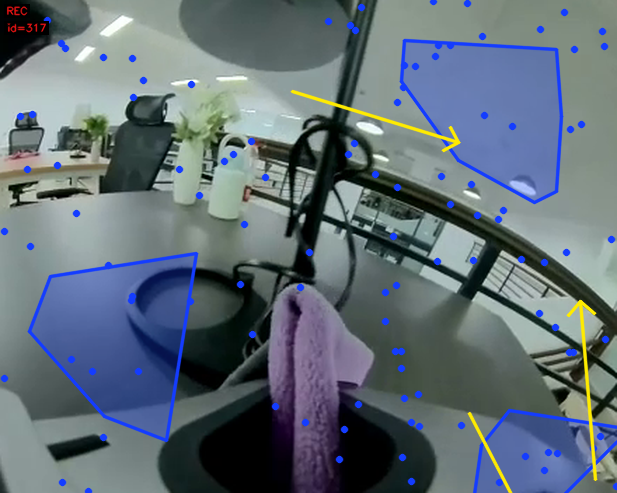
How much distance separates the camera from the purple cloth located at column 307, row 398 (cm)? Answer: 6.4
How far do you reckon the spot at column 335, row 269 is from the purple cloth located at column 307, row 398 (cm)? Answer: 39.5
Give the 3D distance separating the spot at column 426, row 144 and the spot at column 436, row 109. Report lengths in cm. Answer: 130.0
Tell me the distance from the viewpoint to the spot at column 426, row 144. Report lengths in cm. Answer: 469.8
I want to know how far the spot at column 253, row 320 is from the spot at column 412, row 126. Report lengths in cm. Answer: 558.8
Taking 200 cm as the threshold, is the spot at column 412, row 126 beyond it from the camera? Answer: Yes
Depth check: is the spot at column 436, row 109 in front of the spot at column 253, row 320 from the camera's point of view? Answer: No
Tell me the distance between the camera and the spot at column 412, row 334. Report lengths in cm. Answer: 30.5
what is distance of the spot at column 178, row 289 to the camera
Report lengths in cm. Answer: 22.7
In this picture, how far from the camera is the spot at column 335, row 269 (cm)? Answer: 45.5
